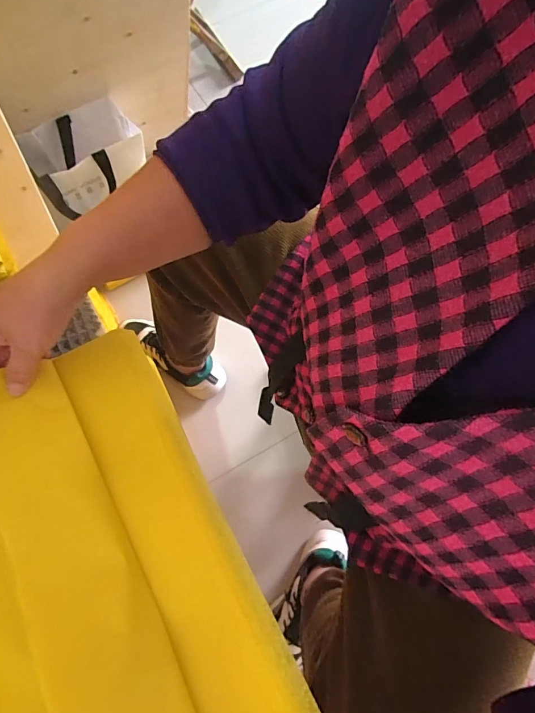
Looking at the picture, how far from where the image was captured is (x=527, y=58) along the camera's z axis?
0.469 ft

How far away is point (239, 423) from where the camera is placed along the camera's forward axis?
0.829 metres

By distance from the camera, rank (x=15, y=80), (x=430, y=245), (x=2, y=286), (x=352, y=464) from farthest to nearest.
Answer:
(x=15, y=80) → (x=2, y=286) → (x=352, y=464) → (x=430, y=245)

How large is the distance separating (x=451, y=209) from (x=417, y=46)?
6.2 centimetres

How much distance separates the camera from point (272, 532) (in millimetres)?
743

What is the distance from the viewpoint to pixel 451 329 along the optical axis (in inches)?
6.96

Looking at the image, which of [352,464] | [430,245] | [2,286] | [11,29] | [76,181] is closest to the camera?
[430,245]

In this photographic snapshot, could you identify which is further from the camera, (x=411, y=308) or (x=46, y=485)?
(x=46, y=485)

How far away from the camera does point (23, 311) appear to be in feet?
0.895

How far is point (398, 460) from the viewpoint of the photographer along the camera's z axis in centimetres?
19.6

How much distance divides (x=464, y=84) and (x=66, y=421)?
0.331m

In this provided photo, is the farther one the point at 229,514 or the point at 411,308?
the point at 229,514

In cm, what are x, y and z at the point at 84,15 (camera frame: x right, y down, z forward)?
(-30.3, -56.0, 61.6)

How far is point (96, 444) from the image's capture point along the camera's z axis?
31.5 centimetres

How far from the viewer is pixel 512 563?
19.1cm

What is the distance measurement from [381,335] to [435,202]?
6.4cm

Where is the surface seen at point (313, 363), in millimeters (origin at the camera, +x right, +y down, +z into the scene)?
(27, 5, 250)

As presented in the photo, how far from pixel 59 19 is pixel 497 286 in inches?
31.53

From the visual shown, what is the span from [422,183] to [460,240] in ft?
0.098

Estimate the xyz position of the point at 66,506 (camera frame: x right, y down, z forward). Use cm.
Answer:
(-15.5, 11.5, 28.1)

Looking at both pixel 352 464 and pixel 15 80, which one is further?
pixel 15 80

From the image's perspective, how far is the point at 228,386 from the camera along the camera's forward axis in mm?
845

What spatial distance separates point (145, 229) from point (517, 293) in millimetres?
244
